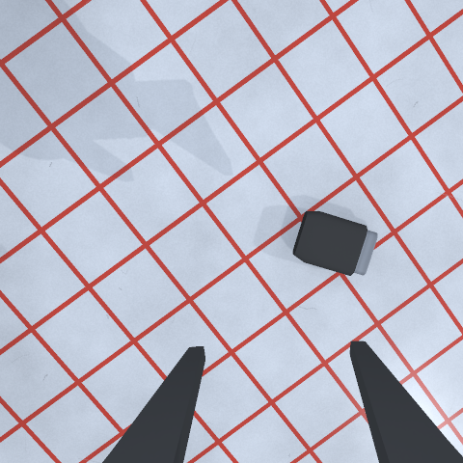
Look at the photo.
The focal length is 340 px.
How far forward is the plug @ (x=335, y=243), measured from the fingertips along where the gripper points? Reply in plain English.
Measured along the approach axis, the fingertips are short of the plug @ (x=335, y=243) by 66 millimeters.
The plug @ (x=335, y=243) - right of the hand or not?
yes
